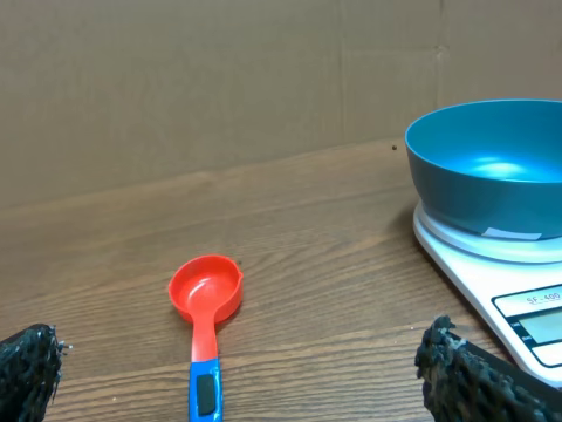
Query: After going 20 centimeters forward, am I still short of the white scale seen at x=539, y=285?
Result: No.
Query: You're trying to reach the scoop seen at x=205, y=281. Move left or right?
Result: Left.
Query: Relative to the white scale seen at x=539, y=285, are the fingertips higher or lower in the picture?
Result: Lower.
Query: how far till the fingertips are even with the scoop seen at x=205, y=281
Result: Approx. 21.9 centimeters.
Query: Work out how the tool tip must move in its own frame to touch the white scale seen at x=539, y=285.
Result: Right: 21.4 centimeters, down: 9.6 centimeters, forward: 15.2 centimeters.
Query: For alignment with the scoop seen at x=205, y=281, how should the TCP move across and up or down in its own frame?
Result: Left: 3.7 centimeters, down: 14.2 centimeters.
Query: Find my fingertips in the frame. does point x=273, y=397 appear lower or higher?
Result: Lower.
